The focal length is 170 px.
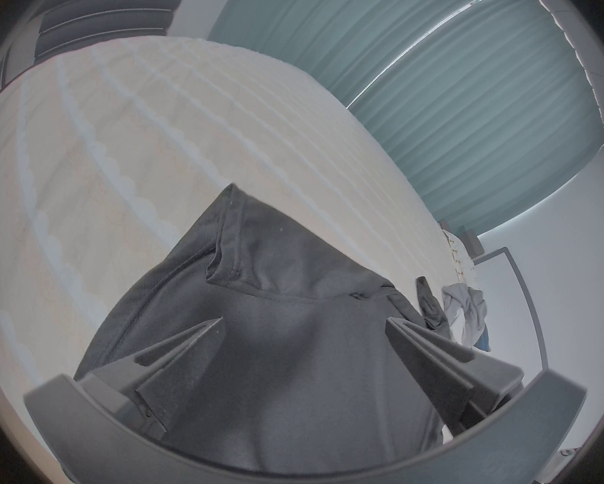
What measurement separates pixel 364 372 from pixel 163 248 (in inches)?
8.83

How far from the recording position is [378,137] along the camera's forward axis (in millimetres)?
1163

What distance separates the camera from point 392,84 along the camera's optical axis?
0.870m

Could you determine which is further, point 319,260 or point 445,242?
point 445,242

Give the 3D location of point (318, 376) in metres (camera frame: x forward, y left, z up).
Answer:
(0.129, -0.014, -0.117)

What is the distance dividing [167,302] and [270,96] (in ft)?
1.409

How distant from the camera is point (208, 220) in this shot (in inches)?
5.06

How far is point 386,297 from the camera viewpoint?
0.236m

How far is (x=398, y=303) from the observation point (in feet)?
0.803

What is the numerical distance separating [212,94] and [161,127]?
13.4 centimetres

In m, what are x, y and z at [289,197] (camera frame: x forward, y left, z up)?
(0.206, 0.016, 0.053)

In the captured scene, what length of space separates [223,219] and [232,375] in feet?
0.379

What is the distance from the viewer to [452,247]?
1.005 meters

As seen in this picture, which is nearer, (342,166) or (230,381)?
(230,381)

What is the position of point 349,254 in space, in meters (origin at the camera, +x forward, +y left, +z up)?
(0.230, -0.064, -0.016)

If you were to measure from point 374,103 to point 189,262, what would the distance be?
1.504m

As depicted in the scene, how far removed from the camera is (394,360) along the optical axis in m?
0.195

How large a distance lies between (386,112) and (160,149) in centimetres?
146.2

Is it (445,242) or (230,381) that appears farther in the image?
(445,242)

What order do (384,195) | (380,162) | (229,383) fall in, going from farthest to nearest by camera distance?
(380,162) → (384,195) → (229,383)

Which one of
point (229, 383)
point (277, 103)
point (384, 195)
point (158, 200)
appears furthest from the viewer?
point (384, 195)

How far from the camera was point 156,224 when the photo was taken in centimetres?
10.8

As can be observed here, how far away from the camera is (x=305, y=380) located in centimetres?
12.2
